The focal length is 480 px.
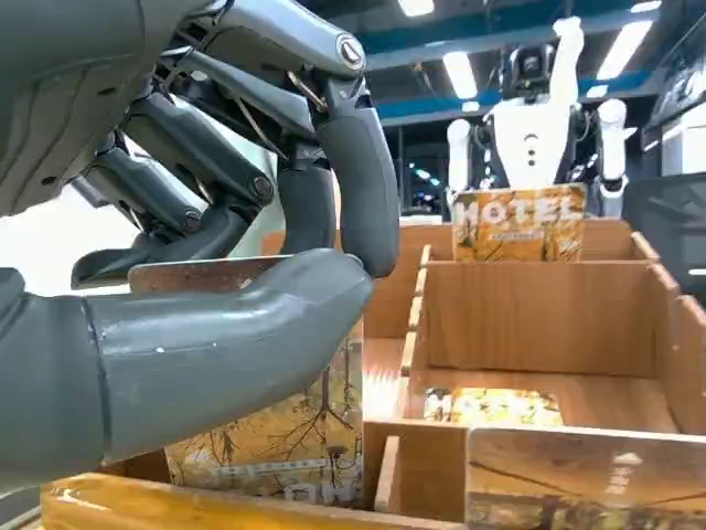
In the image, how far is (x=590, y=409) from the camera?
18.7 centimetres

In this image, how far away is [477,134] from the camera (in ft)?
6.843

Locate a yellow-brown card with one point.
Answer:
(284,443)

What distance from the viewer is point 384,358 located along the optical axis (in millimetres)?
242

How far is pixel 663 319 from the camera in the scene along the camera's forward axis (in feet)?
0.598

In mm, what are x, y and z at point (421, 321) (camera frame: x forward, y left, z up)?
(207, -30, -25)

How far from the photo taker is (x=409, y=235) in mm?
255

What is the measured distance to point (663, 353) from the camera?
0.609ft

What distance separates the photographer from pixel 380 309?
265 mm

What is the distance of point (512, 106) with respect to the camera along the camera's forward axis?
2021 millimetres

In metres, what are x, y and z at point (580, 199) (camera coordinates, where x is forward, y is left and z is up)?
(0.193, -0.091, 0.026)
